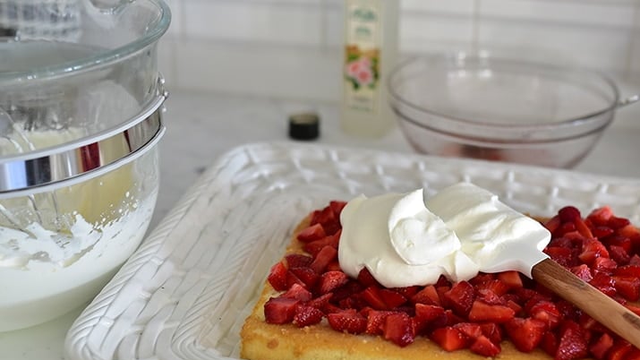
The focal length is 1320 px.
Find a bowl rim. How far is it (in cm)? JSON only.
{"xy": [500, 62], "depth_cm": 116.4}
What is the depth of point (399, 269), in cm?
85.4
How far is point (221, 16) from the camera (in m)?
1.217
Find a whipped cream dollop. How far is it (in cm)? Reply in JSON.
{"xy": [437, 236], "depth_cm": 85.7}
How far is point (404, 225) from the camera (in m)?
0.859
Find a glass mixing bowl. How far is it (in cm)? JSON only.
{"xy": [502, 107], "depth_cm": 116.8}
